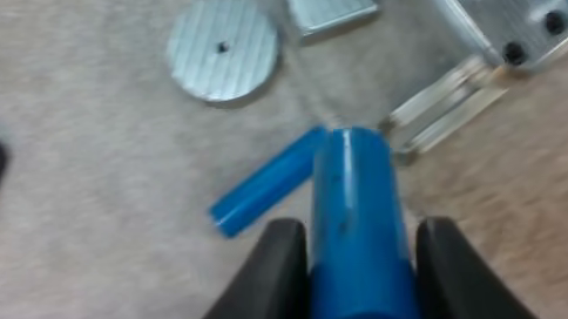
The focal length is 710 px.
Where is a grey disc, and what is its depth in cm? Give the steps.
Pixel: (224, 45)
Edges: (168, 49), (278, 49)
Apparent size = 278 − 168 = 110 px
Actual size ≈ 5.0 cm
Distance = focal length × actual size / apparent size = 710 × 5.0 / 110 = 32.3 cm
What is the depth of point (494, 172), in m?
0.350
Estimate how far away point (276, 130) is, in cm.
34.9
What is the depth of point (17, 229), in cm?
33.4
